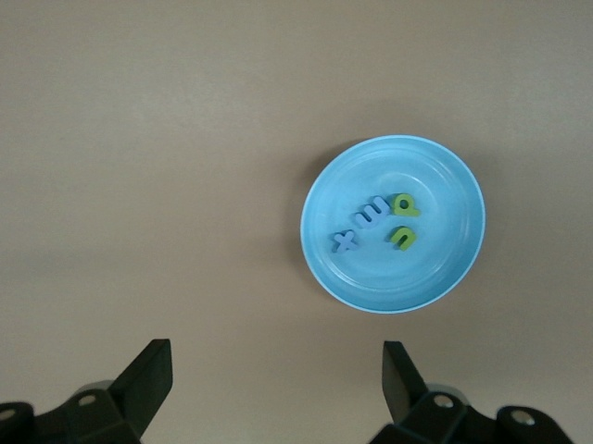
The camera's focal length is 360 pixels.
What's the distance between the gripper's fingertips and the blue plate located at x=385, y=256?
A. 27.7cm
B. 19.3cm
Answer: A
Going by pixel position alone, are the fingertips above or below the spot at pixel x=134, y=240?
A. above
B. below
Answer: B
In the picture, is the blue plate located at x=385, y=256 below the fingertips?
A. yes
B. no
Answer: B
